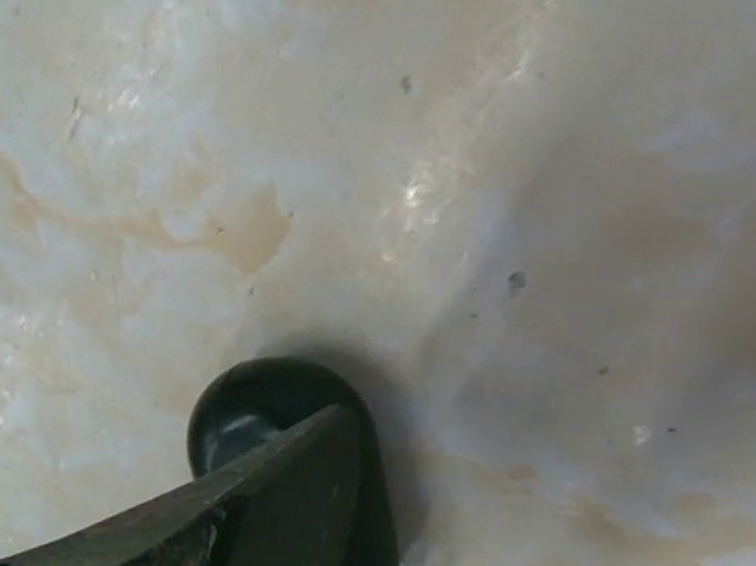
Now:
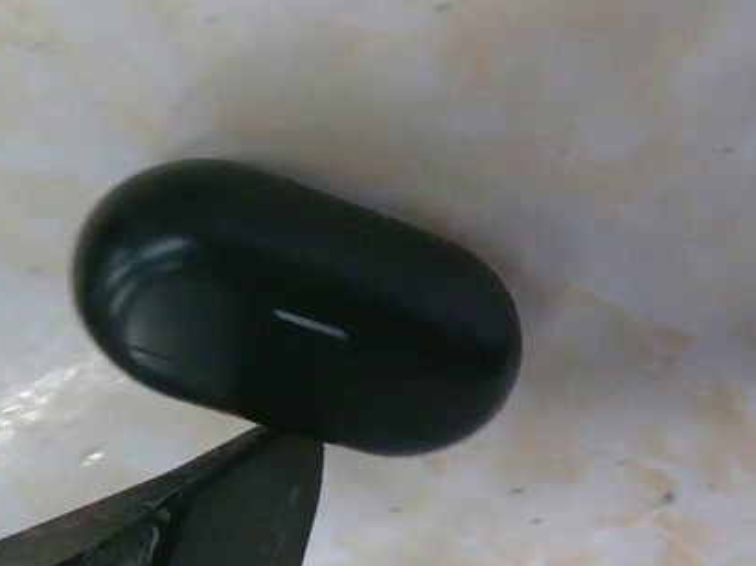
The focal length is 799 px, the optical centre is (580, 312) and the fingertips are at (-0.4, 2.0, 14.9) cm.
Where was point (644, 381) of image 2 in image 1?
[519, 514]
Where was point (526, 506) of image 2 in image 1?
out of view
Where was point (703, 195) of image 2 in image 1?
[475, 353]
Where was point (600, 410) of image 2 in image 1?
[498, 548]
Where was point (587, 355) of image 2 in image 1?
[460, 502]
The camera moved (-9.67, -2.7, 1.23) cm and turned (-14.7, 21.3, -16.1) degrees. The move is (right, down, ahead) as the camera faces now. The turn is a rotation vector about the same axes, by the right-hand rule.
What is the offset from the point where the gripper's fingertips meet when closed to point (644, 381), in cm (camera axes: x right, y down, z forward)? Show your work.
Match in image 1: (519, 514)
Lens distortion: small
With the camera's turn undone = (519, 514) rotated by (14.7, -21.3, 16.1) degrees = (174, 245)
Disparity in x = 174 - 644 = -470 px
Pixels from centre = 174 - 580 = -406 px
Depth = (focal length * move right - pixels from centre * move ahead) / disparity = (799 * (-9.67) - (-406) * 1.23) / (-470) = (-7726.33 - (-499.38)) / (-470) = -7226.95 / (-470) = 15.4 cm
Right of the camera = (x - centre x) * depth / focal length = (644 - 580) * 15.4 / 799 = 1.2 cm
Down from the camera = (y - centre y) * depth / focal length = (381 - 312) * 15.4 / 799 = 1.3 cm
Offset = (right, down, depth) - fingertips = (1.2, 1.3, 15.4) - (-0.4, 2.0, 14.9) = (1.6, -0.7, 0.5) cm
Is that point where the fingertips would close? maybe
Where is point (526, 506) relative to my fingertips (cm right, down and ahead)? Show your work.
Match in image 1: out of view, so can't triangulate
Estimated depth ~ 16.9 cm
Right of the camera = (x - centre x) * depth / focal length = (526 - 580) * 16.9 / 799 = -1.1 cm
Down from the camera = (y - centre y) * depth / focal length = (506 - 312) * 16.9 / 799 = 4.1 cm
Offset = (right, down, depth) - fingertips = (-1.1, 4.1, 16.9) - (-0.4, 2.0, 14.9) = (-0.7, 2.1, 2.0) cm
Is that point where the fingertips would close? no
